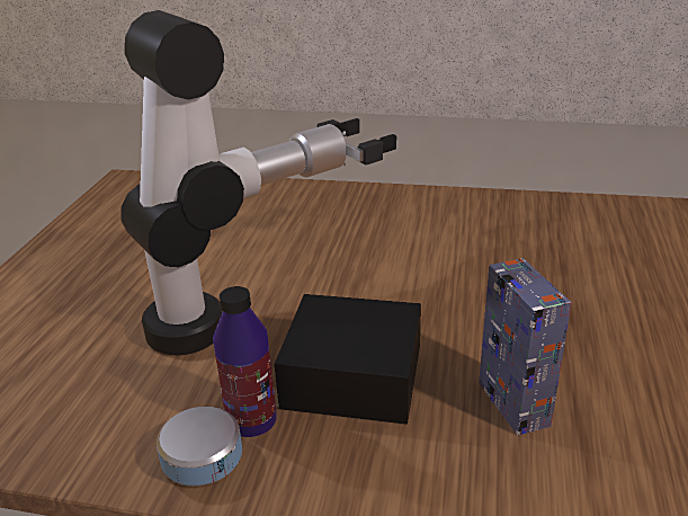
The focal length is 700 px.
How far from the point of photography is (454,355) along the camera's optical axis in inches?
33.86

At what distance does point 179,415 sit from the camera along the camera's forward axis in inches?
28.86

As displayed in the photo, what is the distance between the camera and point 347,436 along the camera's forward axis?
0.748 m

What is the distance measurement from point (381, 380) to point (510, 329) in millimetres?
142

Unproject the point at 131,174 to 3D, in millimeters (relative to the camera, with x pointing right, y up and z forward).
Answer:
(-419, 165, 1369)

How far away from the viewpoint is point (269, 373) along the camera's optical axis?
733 mm

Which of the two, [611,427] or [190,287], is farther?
[190,287]

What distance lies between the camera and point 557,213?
1166 millimetres

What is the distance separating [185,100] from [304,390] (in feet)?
1.113

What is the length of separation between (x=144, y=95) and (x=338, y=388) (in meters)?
0.381

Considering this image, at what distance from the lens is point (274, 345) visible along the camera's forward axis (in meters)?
0.888

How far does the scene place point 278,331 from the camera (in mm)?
912

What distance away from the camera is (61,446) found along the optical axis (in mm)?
746

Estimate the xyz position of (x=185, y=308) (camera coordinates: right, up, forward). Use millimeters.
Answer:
(-197, -62, 864)

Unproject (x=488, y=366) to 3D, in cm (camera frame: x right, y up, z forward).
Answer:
(15.9, -12.0, 78.1)

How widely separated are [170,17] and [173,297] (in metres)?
0.325

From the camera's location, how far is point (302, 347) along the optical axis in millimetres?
775

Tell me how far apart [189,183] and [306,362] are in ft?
0.778

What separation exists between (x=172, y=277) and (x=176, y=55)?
0.866ft
